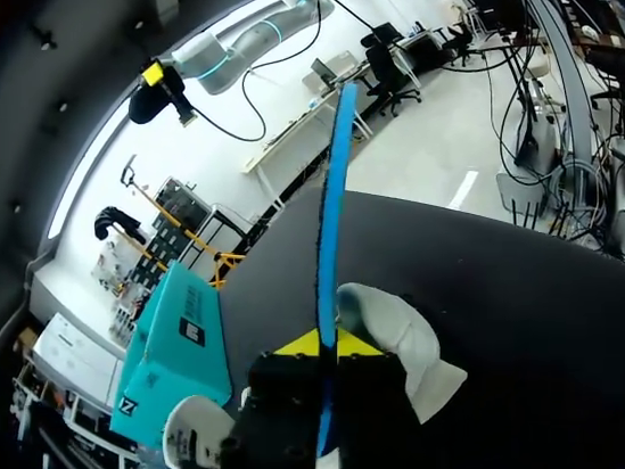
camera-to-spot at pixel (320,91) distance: 117.3 inches
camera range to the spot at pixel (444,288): 8.1 inches
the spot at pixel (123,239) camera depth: 89.6 inches
